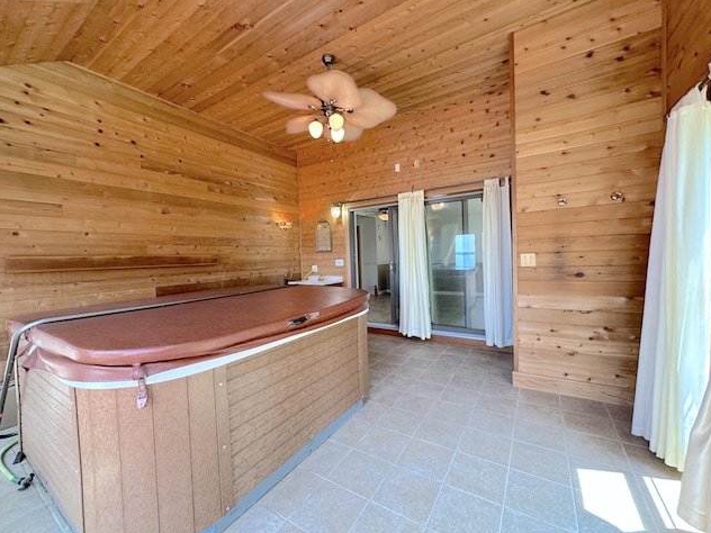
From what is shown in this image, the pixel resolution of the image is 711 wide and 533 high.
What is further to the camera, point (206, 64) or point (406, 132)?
point (406, 132)

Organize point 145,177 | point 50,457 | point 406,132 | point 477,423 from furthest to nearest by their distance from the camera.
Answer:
point 406,132, point 145,177, point 477,423, point 50,457

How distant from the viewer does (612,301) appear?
2263mm

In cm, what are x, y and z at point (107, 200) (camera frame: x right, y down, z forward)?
(-254, -67, 290)

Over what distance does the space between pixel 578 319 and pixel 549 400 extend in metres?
0.73

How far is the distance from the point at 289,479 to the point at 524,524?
1204 mm

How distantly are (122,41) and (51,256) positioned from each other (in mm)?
2005

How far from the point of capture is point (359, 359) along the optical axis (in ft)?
7.54

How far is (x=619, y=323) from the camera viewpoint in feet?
7.38

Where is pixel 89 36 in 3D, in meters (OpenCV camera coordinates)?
(-2.21, -1.91, 2.35)

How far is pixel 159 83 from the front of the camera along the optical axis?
305 centimetres

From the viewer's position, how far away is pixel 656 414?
1678 mm

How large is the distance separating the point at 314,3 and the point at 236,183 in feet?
8.65

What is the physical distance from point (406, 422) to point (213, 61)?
12.1ft

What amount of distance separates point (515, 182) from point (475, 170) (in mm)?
1111

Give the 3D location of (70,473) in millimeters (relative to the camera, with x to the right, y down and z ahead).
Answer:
(-1132, 824, 1128)

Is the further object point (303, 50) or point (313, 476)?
point (303, 50)

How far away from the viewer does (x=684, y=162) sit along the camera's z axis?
1542 millimetres

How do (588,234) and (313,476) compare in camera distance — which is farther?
(588,234)

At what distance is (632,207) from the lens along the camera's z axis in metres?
2.16

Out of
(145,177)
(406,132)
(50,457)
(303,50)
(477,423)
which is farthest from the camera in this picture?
(406,132)

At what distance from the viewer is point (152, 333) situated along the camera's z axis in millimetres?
1255

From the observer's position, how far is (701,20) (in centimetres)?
155
